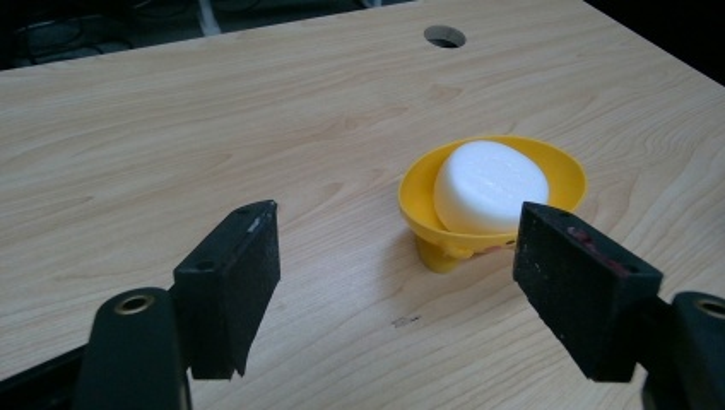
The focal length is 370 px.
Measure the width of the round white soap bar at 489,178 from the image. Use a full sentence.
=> The span of the round white soap bar at 489,178 from edge to edge is 6.6 cm.
